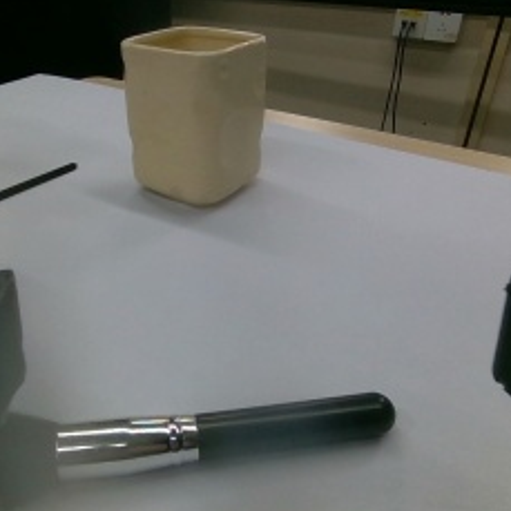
Q1. In image terms, which way, left or right, should the gripper shift to go from the cup over to the handle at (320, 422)?
A1. Right.

Q2. With zero at the image's left edge, would a horizontal ruler reading at the silver ferrule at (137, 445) exceed one at the handle?
A2. No.

Q3. To remove the silver ferrule from the shot by discarding one half, left or right, which half goes?
A3. Left.

Q4. Cutting a taut straight cable from the camera to each object, which object, the silver ferrule or the cup, gets the shorter cable?
A4. The silver ferrule.

Q5. Would it be wrong to call the cup the larger one compared with the silver ferrule?
A5. No.

